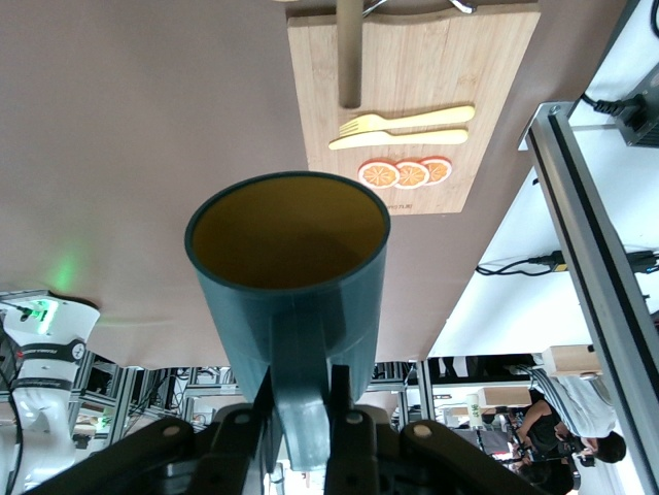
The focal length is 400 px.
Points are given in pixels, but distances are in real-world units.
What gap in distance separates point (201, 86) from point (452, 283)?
2.262 ft

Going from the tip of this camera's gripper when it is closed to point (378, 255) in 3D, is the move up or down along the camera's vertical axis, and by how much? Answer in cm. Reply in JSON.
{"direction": "up", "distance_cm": 6.1}

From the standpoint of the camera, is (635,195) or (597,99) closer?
(597,99)

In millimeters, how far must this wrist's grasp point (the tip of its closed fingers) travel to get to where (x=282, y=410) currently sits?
39

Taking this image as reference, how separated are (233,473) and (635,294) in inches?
16.16

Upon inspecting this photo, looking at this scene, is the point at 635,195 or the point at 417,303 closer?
the point at 635,195

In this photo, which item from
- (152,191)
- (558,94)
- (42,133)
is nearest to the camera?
(558,94)

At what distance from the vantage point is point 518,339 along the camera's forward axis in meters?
1.366

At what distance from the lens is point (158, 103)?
0.469m

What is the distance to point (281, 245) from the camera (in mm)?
207

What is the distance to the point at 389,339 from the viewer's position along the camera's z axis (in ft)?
4.292

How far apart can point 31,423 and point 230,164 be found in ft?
2.715

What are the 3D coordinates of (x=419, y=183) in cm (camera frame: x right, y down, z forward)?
(12.5, -9.9, 57.3)

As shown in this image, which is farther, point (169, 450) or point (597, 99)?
point (597, 99)

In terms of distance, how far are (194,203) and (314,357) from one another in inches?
22.50

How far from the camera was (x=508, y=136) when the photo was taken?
522 mm

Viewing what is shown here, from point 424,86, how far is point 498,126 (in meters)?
0.132

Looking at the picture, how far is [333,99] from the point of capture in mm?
450

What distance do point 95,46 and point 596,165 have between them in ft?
2.196

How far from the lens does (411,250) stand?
30.93 inches

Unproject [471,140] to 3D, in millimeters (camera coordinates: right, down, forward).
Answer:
(177, -142, 508)

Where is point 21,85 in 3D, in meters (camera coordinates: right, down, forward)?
(-0.348, -0.186, 0.442)

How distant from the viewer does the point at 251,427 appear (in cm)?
11.4

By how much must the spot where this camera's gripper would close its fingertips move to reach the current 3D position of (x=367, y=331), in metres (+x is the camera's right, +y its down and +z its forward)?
(0.025, -0.029, 0.002)

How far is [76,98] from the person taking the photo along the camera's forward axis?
45.9cm

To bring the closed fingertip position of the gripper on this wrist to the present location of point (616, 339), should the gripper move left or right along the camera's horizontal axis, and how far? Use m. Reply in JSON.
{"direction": "right", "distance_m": 0.262}

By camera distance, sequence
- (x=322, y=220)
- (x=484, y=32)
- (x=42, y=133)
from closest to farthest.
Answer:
(x=322, y=220)
(x=484, y=32)
(x=42, y=133)
